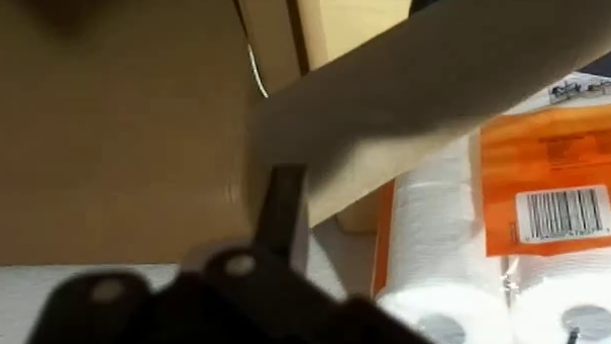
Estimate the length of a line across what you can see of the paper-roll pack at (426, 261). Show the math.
Real size ≈ 8.4 cm
Opposite edges: (376, 275), (483, 246)
Size in the image = √((483 − 376)² + (275 − 246)²) = 111 px
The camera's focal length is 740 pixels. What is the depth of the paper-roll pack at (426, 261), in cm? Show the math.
Distance from the camera = focal length × real size ÷ size in the image = 740 × 8.4 ÷ 111 = 56.0 cm
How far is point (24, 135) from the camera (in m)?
0.852
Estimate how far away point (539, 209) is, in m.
0.533
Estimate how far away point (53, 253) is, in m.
0.872
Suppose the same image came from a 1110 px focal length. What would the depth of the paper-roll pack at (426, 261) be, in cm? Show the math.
Distance from the camera = focal length × real size ÷ size in the image = 1110 × 8.4 ÷ 111 = 84.0 cm
